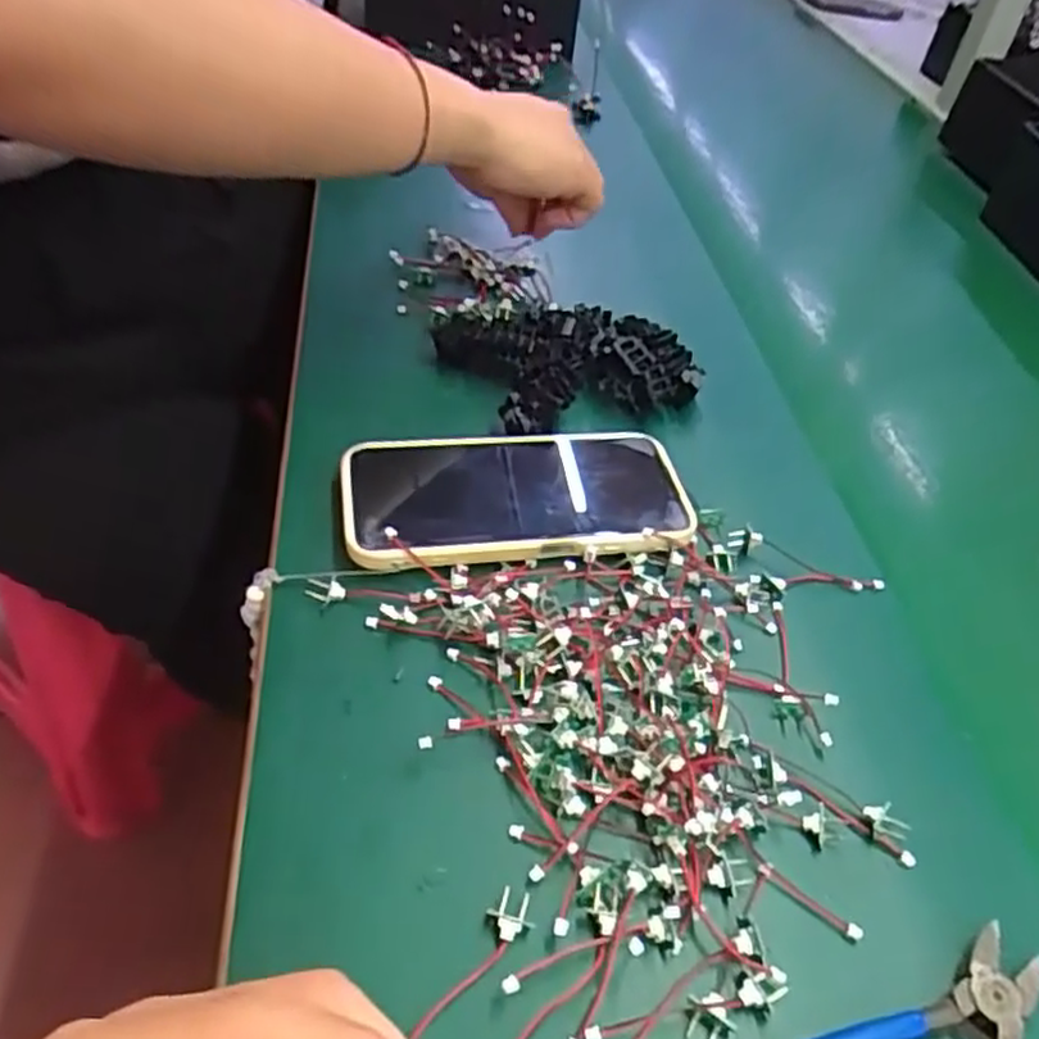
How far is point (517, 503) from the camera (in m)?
0.418
